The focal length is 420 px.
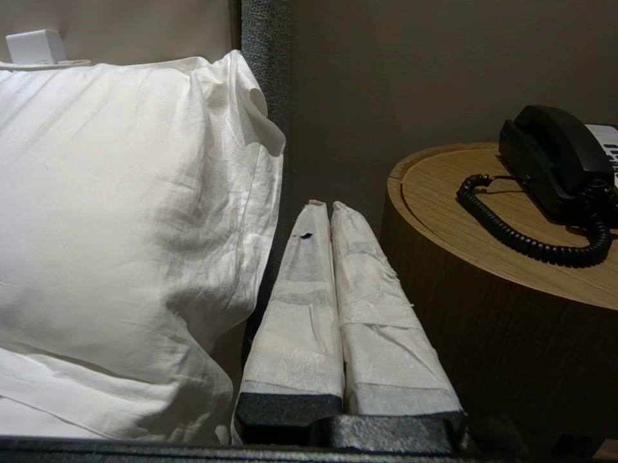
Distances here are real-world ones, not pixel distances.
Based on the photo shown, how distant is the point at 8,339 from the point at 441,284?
1.227ft

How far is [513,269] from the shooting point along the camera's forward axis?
39.5 cm

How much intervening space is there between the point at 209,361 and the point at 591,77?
75.8cm

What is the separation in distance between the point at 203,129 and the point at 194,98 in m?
0.05

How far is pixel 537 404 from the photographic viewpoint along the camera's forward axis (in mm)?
412

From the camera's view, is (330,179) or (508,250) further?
(330,179)

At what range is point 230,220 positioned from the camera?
43.3 cm

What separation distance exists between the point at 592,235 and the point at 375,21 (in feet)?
1.49

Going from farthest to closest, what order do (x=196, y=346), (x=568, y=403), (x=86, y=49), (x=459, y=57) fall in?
(x=459, y=57)
(x=86, y=49)
(x=568, y=403)
(x=196, y=346)

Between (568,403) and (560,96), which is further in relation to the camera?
(560,96)

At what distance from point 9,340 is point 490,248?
1.381ft

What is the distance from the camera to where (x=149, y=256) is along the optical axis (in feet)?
1.01

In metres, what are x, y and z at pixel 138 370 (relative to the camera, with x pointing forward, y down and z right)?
(0.282, 0.097, -0.118)

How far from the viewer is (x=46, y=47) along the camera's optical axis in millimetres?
516

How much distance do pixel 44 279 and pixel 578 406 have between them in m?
0.47

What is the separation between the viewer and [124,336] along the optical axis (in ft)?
0.92

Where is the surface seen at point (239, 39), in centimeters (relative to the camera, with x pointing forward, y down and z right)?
(52.8, -24.4, -8.9)

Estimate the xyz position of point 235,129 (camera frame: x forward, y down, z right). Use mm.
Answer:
(474, -116, -83)

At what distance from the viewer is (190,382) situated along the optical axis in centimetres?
30.2

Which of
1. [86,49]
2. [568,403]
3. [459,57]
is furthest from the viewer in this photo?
[459,57]

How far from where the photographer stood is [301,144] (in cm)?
78.6

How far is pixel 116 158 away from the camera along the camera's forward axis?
1.180 ft

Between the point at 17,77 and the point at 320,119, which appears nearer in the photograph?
the point at 17,77
